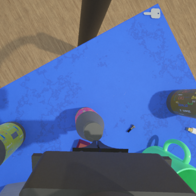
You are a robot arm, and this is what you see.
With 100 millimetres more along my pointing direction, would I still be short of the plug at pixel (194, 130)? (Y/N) Y
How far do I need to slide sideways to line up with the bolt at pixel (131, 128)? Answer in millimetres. right by 98 millimetres
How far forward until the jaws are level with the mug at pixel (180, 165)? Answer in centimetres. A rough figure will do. 8 centimetres
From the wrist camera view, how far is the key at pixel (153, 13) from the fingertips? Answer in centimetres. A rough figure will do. 35 centimetres
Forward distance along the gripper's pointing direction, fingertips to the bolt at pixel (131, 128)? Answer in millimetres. 164 millimetres
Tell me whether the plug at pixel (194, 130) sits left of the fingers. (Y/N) N
